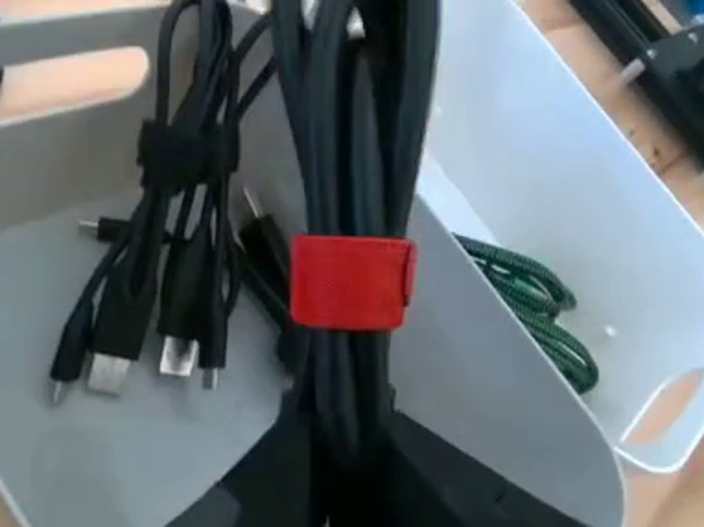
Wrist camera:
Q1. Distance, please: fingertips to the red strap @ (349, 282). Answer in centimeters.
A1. ~3.7 cm

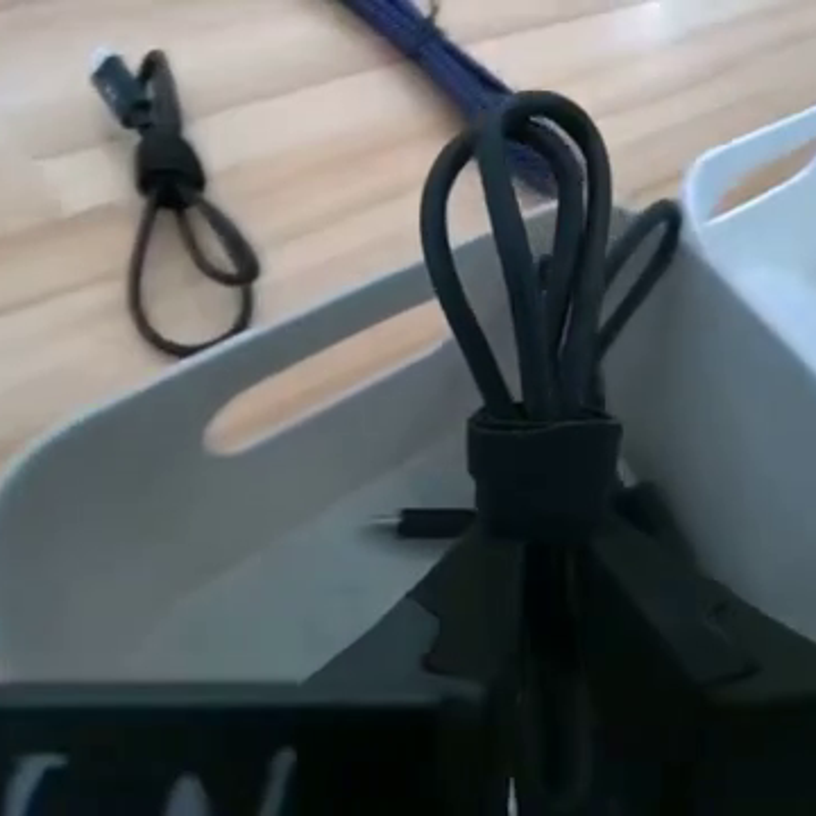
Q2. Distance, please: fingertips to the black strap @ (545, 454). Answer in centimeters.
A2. ~2.3 cm

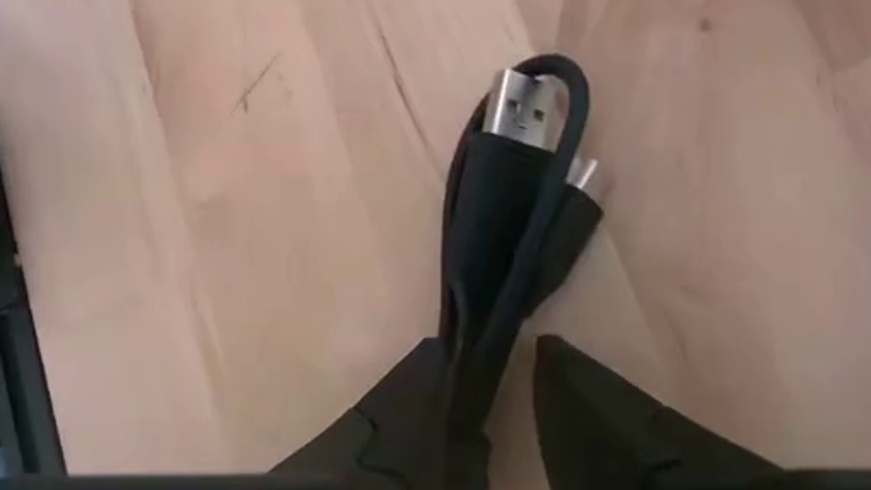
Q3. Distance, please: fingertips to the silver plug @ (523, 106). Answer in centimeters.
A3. ~4.9 cm

